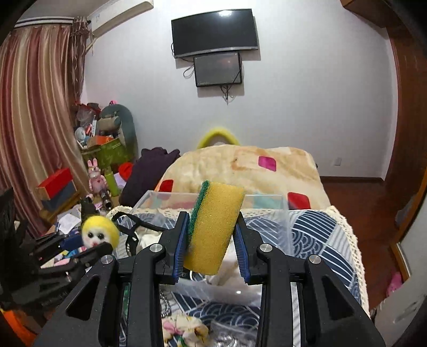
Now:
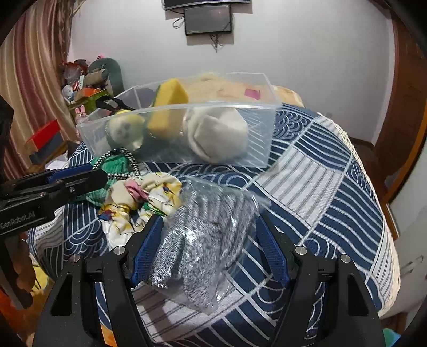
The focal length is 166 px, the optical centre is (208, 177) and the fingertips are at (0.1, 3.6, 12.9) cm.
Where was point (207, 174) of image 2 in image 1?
[227, 315]
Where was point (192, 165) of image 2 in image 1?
[215, 303]
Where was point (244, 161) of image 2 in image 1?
[258, 302]
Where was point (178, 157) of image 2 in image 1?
[203, 294]
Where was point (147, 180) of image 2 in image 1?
[181, 324]
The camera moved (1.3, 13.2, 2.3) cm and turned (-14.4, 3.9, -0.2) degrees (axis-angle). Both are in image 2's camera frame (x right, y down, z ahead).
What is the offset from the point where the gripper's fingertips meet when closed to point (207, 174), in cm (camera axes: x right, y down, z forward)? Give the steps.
Match in image 1: (227, 315)
Lens distortion: too large to triangulate
Depth ≈ 17.0 cm
Right of the camera = (x - centre x) × depth / focal length = (207 - 208) × 17.0 / 166 = -0.1 cm
Down from the camera = (y - centre y) × depth / focal length = (174 - 177) × 17.0 / 166 = -0.3 cm
From the fingertips = (right, down, depth) - fingertips = (-0.1, -0.3, 17.0) - (0.1, 3.6, 12.9) = (-0.2, -3.9, 4.1) cm
Between the fingers? no
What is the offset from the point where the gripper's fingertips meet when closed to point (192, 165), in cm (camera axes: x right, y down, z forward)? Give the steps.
Match in image 1: (215, 303)
Lens distortion: too large to triangulate
Depth ≈ 18.6 cm
Right of the camera = (x - centre x) × depth / focal length = (192 - 208) × 18.6 / 166 = -1.8 cm
Down from the camera = (y - centre y) × depth / focal length = (165 - 177) × 18.6 / 166 = -1.3 cm
From the fingertips = (right, down, depth) - fingertips = (-1.8, -1.3, 18.6) - (0.1, 3.6, 12.9) = (-1.9, -4.9, 5.7) cm
Between the fingers? no
